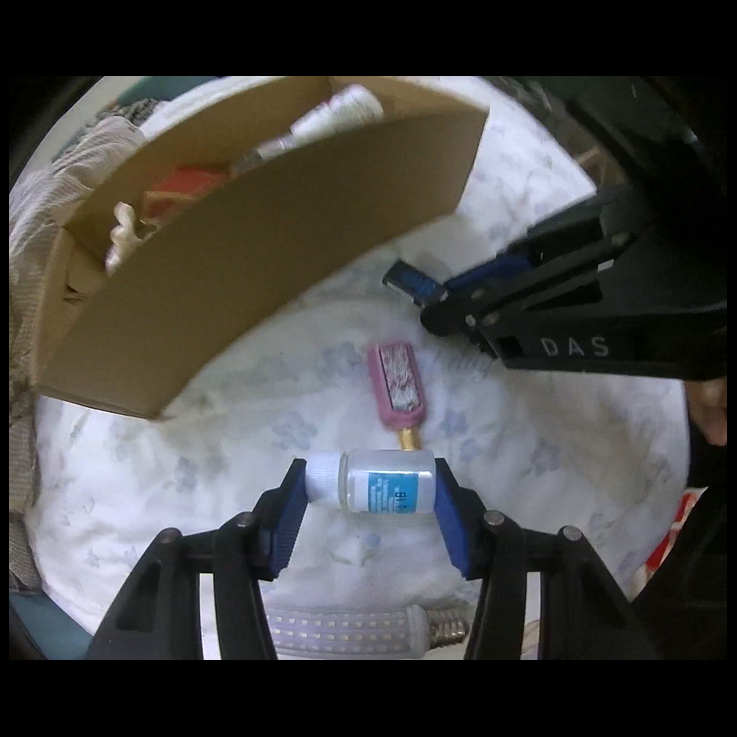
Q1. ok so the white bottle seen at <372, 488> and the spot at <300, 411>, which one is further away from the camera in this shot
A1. The spot at <300, 411>

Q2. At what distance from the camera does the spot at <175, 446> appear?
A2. Roughly 14.0 centimetres

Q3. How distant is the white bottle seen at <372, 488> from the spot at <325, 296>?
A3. Roughly 11.3 centimetres

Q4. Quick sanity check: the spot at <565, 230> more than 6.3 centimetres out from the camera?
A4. Yes

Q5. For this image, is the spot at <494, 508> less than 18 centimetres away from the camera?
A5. Yes

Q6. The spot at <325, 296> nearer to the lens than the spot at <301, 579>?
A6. No

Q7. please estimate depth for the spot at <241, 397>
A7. Roughly 14.7 centimetres

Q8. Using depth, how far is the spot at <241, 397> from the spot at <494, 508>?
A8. Roughly 15.6 centimetres

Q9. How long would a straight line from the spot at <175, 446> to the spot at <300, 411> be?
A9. Roughly 8.8 centimetres

